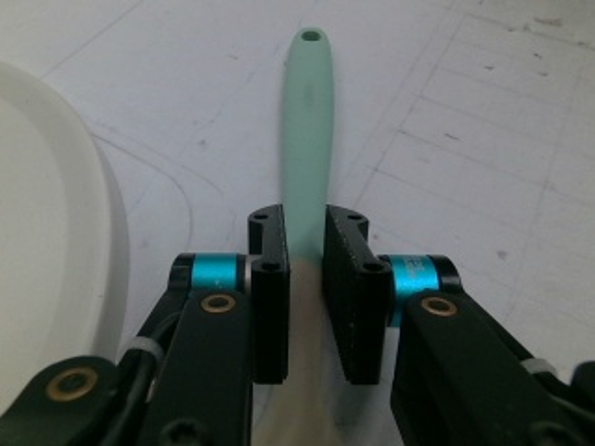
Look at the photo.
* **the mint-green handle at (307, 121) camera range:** 129 millimeters
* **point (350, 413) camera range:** 89 millimeters
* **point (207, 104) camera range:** 145 millimeters
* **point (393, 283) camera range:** 76 millimeters
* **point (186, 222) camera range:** 119 millimeters
